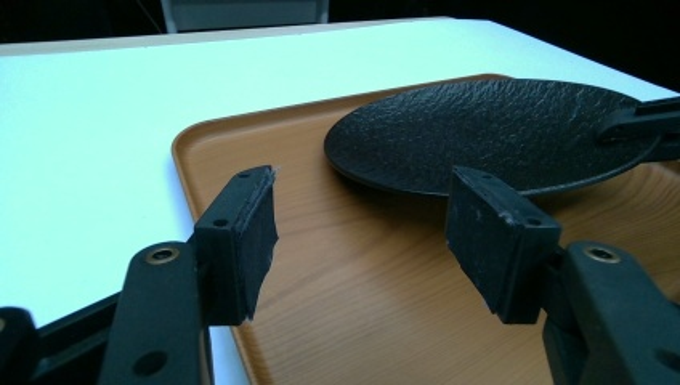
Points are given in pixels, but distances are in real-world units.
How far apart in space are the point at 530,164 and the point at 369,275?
119mm

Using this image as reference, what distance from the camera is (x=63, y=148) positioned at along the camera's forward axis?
0.26 meters

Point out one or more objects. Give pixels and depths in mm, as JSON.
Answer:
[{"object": "plate", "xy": [496, 127], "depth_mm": 265}, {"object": "tray", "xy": [321, 265], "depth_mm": 196}]

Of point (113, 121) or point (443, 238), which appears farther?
point (113, 121)

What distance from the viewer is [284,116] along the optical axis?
305 millimetres

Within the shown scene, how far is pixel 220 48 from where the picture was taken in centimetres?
42.4

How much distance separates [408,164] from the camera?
241 millimetres

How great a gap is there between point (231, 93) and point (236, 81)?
0.03m

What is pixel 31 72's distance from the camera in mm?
334

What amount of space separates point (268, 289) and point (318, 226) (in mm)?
52

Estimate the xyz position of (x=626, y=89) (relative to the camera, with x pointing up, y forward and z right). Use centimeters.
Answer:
(13.8, 46.0, 38.1)

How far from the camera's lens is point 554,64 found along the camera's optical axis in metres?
0.50

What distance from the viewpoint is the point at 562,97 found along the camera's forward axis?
0.27m

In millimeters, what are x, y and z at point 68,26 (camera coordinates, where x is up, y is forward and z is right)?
(684, 1419, -1118)

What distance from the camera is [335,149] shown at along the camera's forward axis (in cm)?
25.3

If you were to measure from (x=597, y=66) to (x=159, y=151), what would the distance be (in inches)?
23.90

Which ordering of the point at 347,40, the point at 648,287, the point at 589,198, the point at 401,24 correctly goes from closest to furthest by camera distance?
the point at 648,287 → the point at 589,198 → the point at 347,40 → the point at 401,24

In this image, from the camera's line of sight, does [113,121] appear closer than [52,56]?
Yes
